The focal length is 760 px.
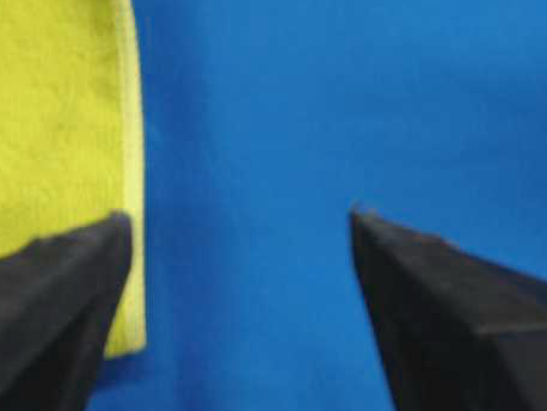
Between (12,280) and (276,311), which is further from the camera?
(276,311)

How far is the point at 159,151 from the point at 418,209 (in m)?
0.069

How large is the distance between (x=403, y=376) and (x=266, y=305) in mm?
60

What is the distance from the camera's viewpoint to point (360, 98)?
0.663 feet

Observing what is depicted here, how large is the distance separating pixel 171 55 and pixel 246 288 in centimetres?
6.3

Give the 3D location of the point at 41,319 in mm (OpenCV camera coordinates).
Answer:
(-33, 16, 107)

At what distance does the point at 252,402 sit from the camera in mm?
183

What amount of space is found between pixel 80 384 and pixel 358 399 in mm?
81

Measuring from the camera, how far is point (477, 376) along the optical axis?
9.7 cm

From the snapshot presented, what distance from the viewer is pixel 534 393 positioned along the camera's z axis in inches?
3.48

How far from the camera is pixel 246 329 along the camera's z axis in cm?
18.7

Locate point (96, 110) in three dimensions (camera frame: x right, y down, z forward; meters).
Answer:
(-0.044, -0.024, 0.186)

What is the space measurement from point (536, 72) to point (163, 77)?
0.101 metres

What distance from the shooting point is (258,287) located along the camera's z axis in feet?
0.622

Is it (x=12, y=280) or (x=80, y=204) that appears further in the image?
(x=80, y=204)

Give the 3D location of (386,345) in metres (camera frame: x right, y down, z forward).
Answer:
(0.021, 0.026, 0.141)

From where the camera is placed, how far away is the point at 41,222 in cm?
18.0

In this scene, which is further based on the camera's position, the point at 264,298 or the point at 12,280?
the point at 264,298

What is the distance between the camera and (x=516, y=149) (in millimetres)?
206

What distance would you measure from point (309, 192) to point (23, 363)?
0.108 metres

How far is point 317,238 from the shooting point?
195 millimetres
